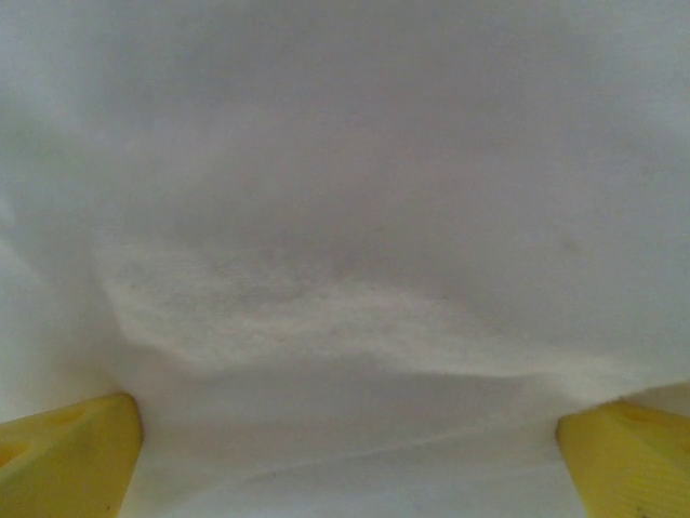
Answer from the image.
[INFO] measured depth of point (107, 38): 6.6 centimetres
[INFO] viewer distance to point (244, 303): 8.4 centimetres
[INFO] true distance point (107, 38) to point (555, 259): 8.4 centimetres
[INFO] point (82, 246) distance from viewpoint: 8.3 centimetres
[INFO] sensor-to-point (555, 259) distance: 7.7 centimetres
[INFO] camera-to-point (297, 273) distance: 8.2 centimetres
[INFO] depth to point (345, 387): 9.0 centimetres
